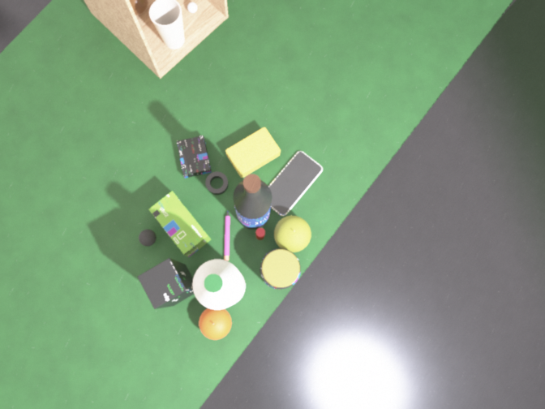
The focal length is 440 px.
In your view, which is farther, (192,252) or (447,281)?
(447,281)

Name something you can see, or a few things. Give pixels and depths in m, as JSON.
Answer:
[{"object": "box", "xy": [194, 157], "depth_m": 1.023}, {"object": "jar", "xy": [280, 269], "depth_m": 0.907}, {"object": "phone", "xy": [293, 182], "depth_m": 1.040}, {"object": "ball", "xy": [147, 237], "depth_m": 0.969}]

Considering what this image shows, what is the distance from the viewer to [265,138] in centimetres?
102.5

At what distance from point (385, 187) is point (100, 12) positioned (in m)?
1.21

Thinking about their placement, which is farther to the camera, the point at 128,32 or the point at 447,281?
the point at 447,281

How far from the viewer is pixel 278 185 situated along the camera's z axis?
3.403 feet

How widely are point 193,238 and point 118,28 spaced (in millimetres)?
534

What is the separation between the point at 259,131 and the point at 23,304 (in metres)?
0.68

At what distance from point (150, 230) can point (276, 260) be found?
0.30 meters

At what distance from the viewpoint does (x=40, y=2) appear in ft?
6.21

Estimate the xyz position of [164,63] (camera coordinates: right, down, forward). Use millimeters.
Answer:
(-276, -358, 1091)

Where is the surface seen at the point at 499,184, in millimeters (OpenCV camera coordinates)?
(900, -79, 1799)

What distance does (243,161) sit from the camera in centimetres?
101.2

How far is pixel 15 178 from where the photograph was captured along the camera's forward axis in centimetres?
102.4

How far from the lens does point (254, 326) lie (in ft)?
3.21

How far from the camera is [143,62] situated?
1086 millimetres

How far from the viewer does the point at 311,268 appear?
1704 mm

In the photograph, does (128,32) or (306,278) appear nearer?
(128,32)
